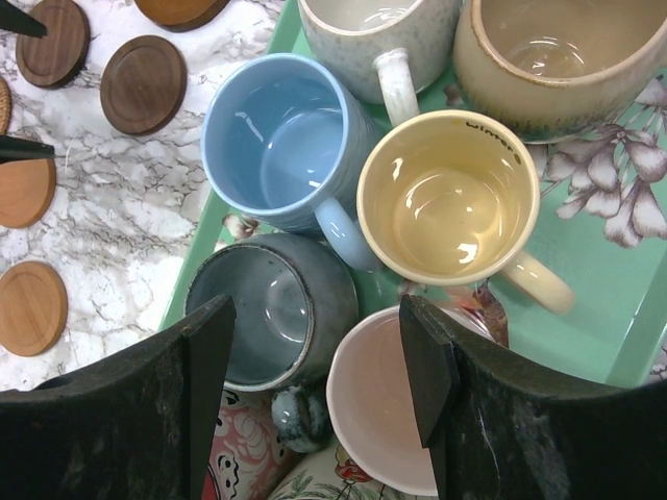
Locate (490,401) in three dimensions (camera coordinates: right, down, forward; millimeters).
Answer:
(26, 25, 69)

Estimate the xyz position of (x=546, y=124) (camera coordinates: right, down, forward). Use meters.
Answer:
(0.106, -0.064, 0.205)

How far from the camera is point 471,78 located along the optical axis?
0.211m

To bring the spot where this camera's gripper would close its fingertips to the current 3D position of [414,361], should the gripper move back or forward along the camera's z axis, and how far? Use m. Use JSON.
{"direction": "back", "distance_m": 0.023}

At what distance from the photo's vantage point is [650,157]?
0.247m

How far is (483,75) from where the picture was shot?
0.203m

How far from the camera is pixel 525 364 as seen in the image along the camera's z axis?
0.274ft

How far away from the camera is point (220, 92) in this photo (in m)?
0.234

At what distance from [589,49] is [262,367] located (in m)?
0.275

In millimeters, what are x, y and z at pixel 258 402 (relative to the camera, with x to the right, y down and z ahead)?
(-46, 91, 248)

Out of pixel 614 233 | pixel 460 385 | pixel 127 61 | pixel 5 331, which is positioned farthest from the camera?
pixel 5 331

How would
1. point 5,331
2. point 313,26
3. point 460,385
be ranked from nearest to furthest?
point 460,385 < point 313,26 < point 5,331

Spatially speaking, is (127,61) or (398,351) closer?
(398,351)

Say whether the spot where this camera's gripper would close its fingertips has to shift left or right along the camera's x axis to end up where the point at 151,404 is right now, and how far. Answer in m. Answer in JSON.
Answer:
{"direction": "left", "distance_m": 0.029}

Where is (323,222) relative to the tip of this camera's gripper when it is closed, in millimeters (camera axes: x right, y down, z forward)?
(0, -34, 74)

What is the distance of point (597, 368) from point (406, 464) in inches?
5.46

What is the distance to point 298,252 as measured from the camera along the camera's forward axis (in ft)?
0.740

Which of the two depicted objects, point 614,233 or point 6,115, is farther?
point 6,115

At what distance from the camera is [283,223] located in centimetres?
23.8

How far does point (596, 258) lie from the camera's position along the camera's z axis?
0.252m

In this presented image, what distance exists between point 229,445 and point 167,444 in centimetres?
13.2

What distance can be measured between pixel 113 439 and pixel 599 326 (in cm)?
27.1

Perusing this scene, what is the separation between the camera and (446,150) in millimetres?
227

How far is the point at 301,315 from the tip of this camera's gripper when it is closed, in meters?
0.148

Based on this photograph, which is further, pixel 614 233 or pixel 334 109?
pixel 334 109

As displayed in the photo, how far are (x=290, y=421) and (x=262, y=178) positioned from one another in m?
0.172

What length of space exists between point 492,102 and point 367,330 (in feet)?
0.436
